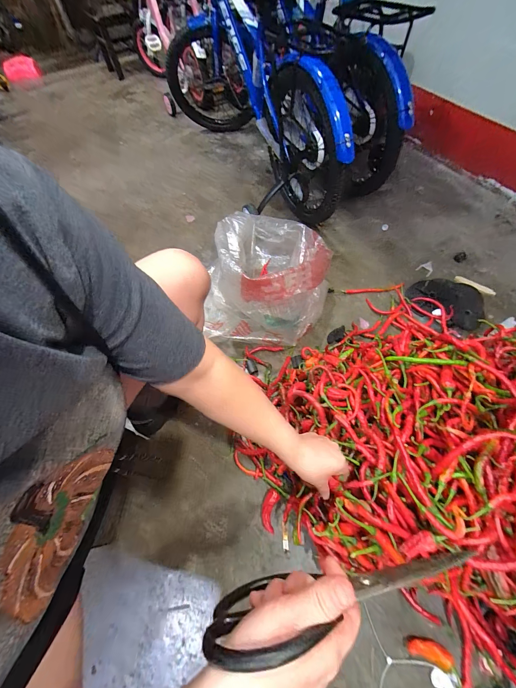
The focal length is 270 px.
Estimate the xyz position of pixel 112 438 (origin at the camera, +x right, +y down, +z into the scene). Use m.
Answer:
(-0.117, 0.074, 0.220)

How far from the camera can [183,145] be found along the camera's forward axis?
4.242 ft

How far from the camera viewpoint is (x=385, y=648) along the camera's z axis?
499 millimetres

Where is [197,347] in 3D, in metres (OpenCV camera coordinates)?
(-0.065, 0.002, 0.289)

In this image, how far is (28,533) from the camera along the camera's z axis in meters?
0.17

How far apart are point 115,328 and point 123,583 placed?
0.63 m

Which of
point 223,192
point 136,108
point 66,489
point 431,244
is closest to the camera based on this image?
point 66,489

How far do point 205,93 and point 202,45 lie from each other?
10.89 inches

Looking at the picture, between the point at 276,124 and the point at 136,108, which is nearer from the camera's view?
the point at 276,124

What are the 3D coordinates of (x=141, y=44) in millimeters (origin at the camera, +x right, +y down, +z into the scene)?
(-725, -1859, 1553)

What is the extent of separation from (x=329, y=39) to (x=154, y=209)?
0.80 meters

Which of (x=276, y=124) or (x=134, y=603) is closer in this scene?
(x=134, y=603)

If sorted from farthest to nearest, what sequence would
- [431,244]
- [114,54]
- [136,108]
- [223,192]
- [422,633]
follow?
[114,54] > [136,108] > [223,192] > [431,244] > [422,633]

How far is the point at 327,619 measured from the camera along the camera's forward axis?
19.4 centimetres

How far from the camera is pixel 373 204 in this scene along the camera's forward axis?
1035 millimetres

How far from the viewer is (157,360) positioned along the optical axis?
0.825 feet

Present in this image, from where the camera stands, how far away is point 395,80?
766mm

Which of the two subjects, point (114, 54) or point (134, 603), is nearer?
point (134, 603)

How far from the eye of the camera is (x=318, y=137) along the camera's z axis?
0.78 metres

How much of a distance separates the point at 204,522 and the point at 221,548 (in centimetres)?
6.0

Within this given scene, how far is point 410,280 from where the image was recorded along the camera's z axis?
2.847 ft

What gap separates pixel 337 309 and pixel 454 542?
0.58m

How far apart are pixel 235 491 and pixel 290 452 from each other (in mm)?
305
